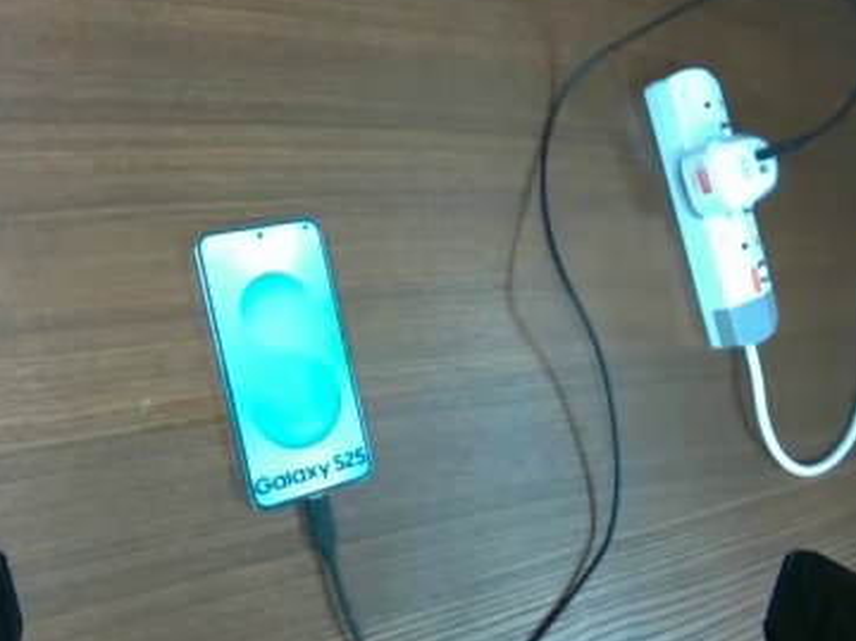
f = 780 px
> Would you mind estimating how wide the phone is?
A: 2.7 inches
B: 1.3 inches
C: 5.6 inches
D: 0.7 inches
A
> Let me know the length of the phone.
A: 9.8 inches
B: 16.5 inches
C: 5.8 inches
C
